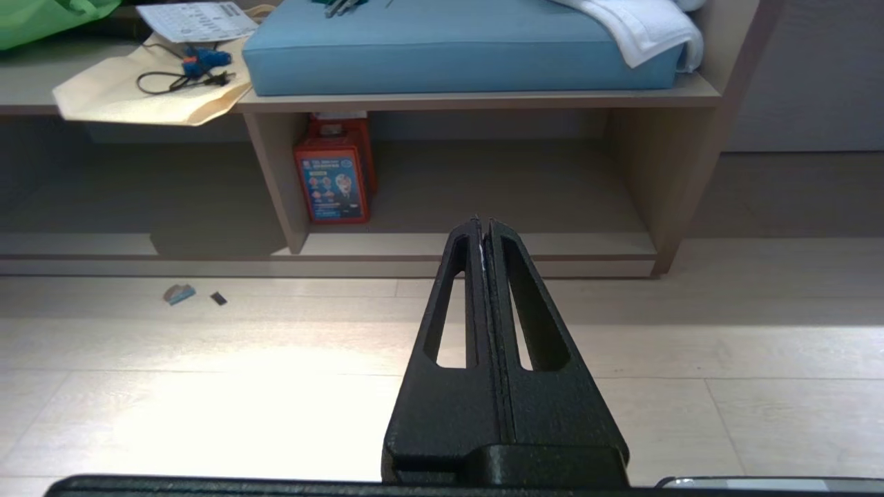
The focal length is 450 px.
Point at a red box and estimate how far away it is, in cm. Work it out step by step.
Position in the image: (327, 156)
Edge pixels: (323, 137), (343, 222)
Size in the image = √((343 - 323)² + (222 - 137)²) = 87 px
Actual size ≈ 19.4 cm
Distance from the camera = focal length × actual size / size in the image = 450 × 19.4 / 87 = 100.3 cm
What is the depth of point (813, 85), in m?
1.22
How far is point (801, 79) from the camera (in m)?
1.21
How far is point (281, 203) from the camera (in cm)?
88.8
